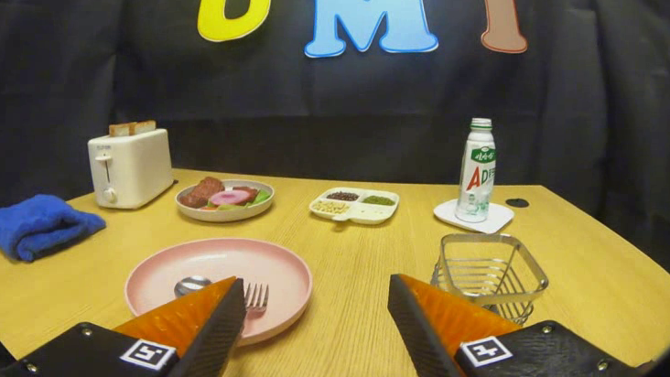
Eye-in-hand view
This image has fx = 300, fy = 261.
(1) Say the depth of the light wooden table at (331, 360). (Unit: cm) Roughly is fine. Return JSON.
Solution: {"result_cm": 22}
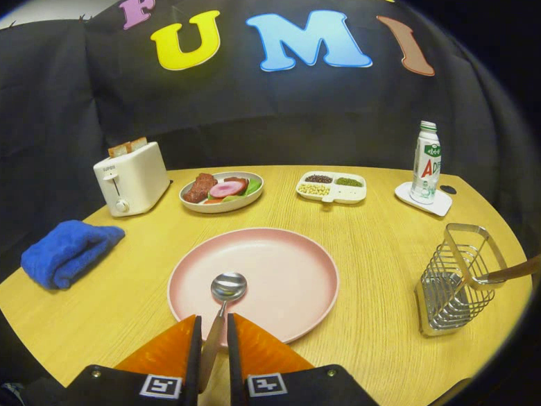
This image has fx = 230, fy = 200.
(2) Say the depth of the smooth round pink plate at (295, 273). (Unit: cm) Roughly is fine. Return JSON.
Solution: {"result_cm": 29}
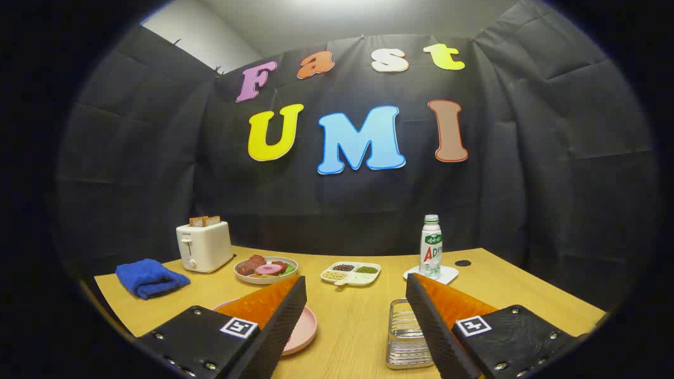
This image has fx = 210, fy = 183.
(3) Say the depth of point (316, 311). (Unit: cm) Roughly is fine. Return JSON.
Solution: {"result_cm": 36}
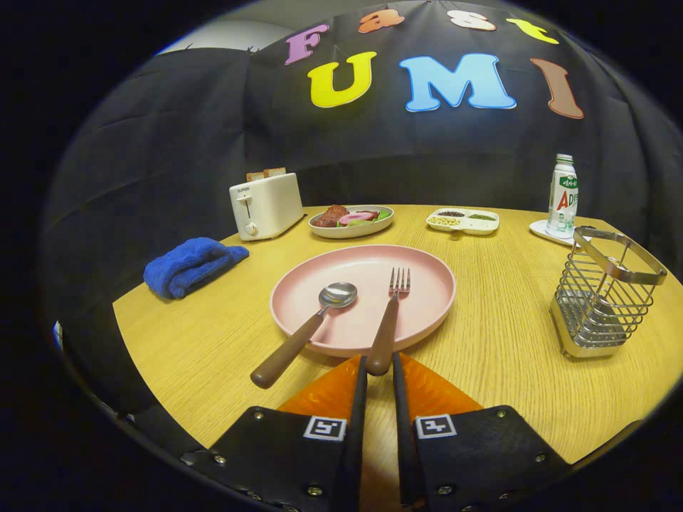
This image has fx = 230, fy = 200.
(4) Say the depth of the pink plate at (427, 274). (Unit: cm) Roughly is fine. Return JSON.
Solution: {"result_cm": 28}
